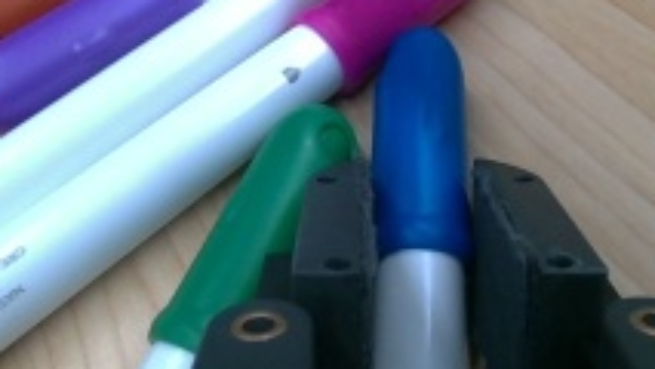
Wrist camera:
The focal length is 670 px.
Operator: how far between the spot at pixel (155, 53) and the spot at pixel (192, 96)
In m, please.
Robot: 0.010 meters.
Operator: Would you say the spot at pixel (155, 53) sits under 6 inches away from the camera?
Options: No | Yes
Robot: Yes
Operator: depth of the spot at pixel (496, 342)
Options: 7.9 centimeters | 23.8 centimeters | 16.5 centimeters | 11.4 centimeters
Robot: 7.9 centimeters
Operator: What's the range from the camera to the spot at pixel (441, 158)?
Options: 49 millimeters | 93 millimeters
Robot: 93 millimeters
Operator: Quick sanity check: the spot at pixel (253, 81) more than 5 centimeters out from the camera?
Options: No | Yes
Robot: Yes
